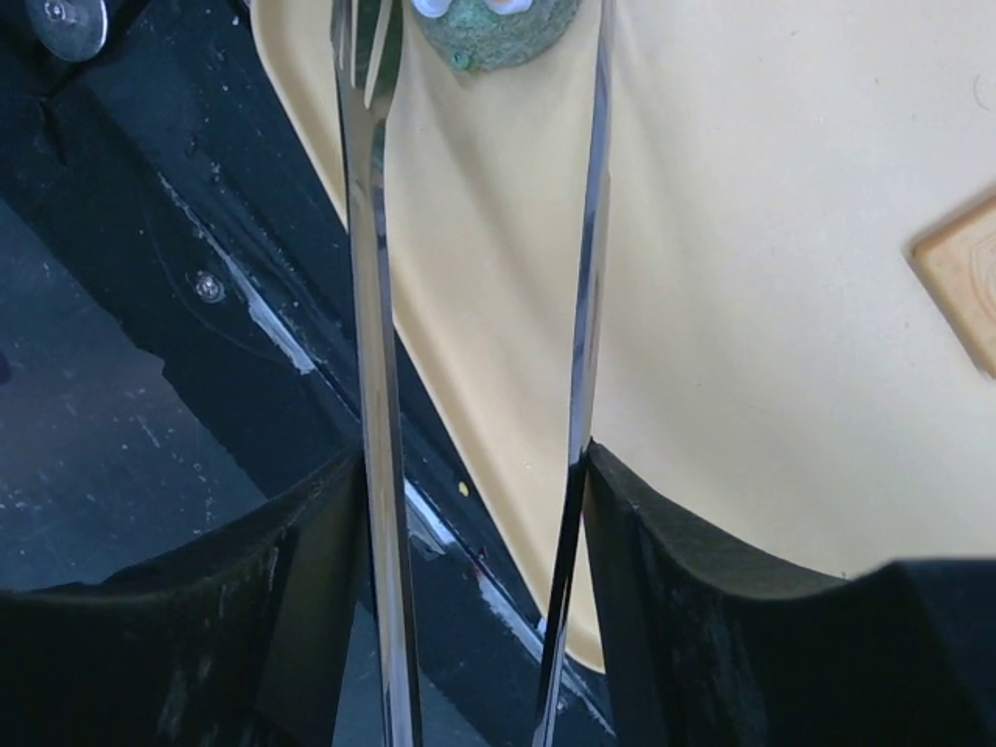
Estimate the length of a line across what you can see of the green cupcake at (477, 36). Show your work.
True size ~ 4.2 cm
Edges: (424, 36), (561, 36)
Size in the image = 561 - 424 = 137 px
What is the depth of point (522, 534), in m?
0.257
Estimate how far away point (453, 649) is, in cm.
28.8
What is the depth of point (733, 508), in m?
0.239
